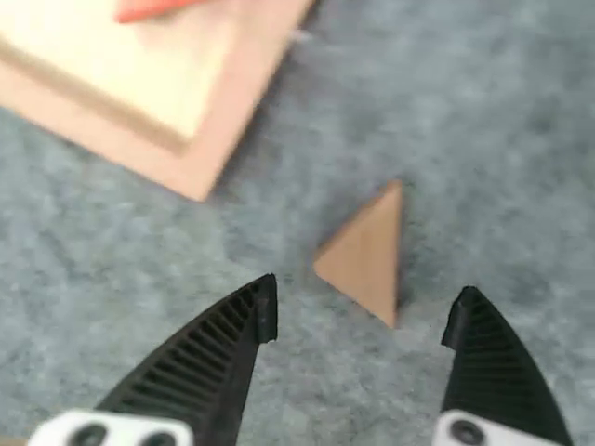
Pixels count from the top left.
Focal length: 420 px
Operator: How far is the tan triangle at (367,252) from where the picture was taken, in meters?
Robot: About 0.128 meters.
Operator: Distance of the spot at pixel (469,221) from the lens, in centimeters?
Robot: About 13.2 centimeters.
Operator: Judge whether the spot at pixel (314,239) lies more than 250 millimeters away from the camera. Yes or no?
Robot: No.
